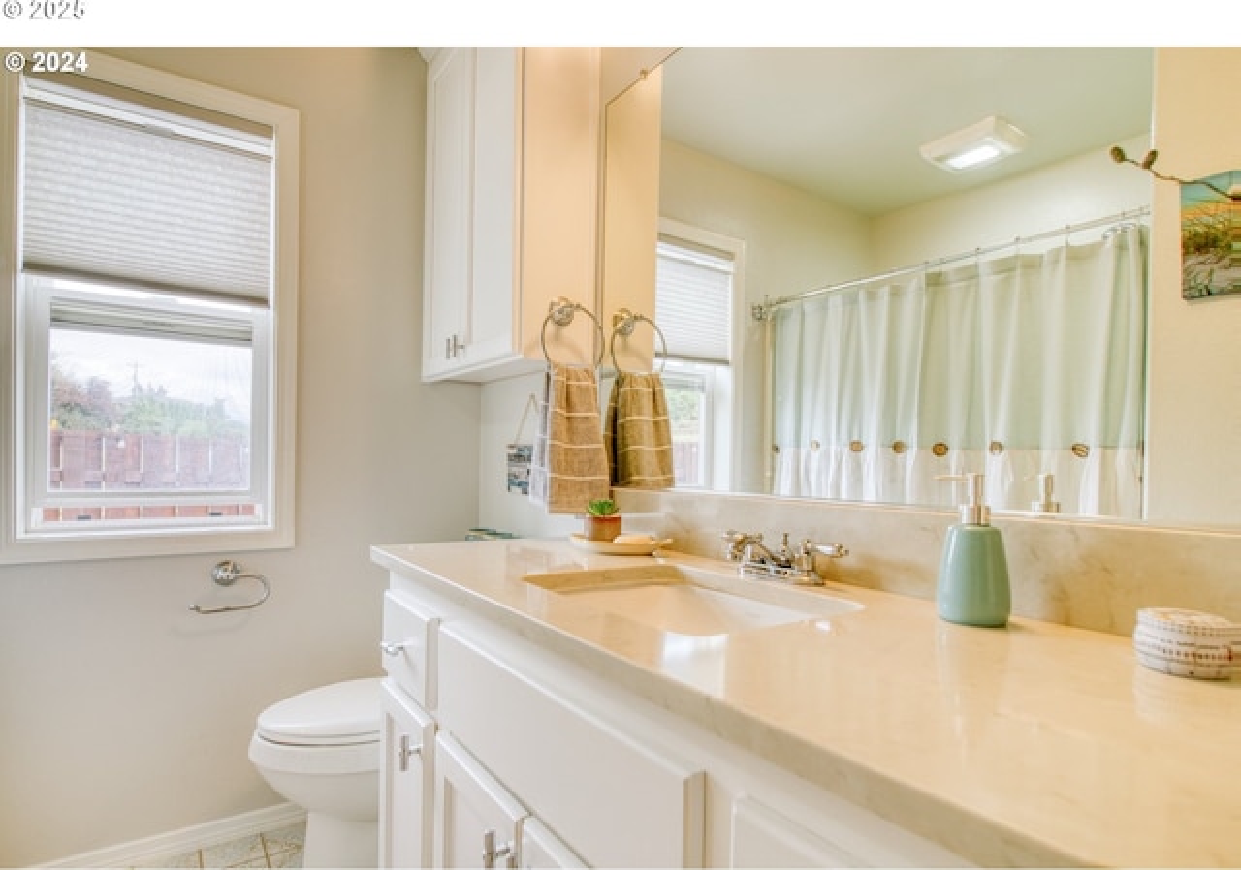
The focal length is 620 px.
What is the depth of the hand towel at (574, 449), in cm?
154.7
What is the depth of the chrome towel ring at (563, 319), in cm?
160.6
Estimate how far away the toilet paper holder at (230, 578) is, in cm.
182.0
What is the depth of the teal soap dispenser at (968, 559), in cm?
77.9
